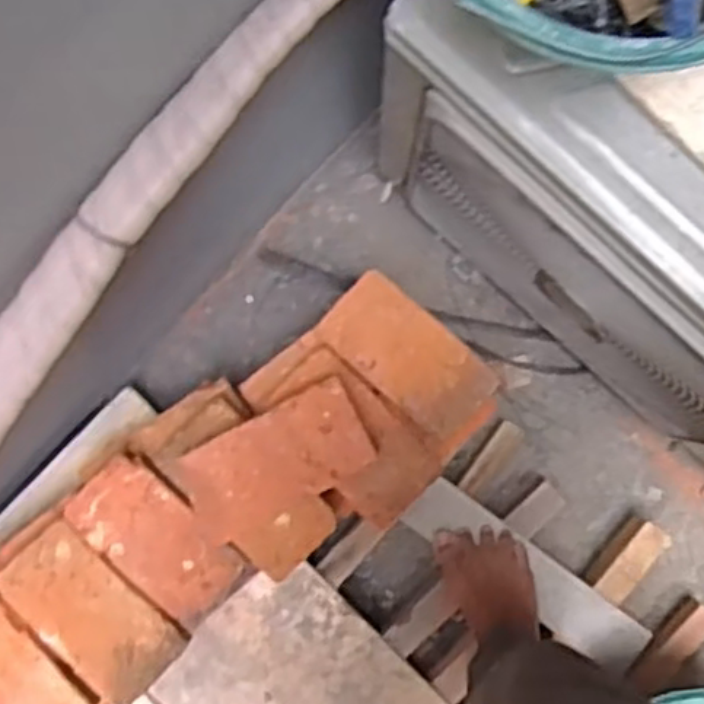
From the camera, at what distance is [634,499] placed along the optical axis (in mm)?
1230

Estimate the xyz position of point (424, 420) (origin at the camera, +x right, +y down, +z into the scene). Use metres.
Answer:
(0.079, 0.074, 1.055)

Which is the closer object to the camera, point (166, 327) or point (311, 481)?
point (311, 481)

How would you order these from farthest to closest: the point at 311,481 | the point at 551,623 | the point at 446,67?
the point at 551,623 → the point at 311,481 → the point at 446,67

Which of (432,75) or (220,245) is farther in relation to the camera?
(220,245)

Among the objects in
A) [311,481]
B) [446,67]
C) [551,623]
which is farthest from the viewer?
[551,623]

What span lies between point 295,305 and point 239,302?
0.243ft

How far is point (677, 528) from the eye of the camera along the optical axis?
1233 mm

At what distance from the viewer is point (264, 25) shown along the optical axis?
0.685 metres

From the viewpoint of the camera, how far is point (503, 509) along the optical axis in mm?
1181

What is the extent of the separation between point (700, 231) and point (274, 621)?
71.3cm

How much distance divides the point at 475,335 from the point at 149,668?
22.42 inches

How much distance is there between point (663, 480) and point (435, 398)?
1.229ft

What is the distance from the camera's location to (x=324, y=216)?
1256 mm

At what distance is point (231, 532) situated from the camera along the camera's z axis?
98.9 cm

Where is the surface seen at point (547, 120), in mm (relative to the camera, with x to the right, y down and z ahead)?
(146, -174, 719)

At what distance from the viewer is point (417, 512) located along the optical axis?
3.938 feet

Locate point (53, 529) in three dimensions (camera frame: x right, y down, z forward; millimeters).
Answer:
(-317, 188, 1035)

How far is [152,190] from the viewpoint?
2.278ft

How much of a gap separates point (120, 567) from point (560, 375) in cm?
59.2

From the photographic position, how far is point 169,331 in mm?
1258

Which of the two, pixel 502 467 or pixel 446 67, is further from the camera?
pixel 502 467

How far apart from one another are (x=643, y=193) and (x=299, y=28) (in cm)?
28.0
